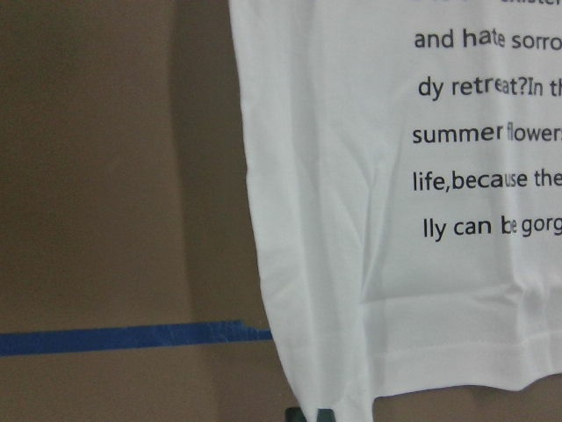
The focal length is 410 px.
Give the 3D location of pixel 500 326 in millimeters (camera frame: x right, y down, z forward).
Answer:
(111, 57, 206)

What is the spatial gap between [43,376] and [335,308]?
130 mm

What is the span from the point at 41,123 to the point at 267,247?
0.369 ft

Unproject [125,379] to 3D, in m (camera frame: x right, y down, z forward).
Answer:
(-0.070, 0.074, 0.182)

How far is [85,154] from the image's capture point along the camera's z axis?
18.1 centimetres

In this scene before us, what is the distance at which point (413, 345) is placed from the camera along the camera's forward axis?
7.97 inches

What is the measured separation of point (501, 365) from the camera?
0.208 metres

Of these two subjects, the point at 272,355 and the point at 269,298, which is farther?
the point at 272,355

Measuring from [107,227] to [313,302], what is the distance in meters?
0.098

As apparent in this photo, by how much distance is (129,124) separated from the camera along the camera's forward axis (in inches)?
7.23

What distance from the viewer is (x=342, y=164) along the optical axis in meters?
0.187

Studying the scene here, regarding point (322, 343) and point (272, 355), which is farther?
point (272, 355)

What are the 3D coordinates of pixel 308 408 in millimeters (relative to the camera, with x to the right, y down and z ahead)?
(11, 76, 159)

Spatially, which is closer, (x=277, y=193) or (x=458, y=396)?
(x=277, y=193)

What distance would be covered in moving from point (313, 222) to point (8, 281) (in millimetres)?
134

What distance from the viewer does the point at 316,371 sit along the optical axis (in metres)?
0.165

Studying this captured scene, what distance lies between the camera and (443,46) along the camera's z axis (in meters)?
0.195

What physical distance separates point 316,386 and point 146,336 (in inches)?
3.09

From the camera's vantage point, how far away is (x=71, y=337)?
0.178 meters

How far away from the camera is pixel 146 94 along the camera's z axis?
0.184 meters

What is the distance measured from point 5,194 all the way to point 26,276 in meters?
0.036
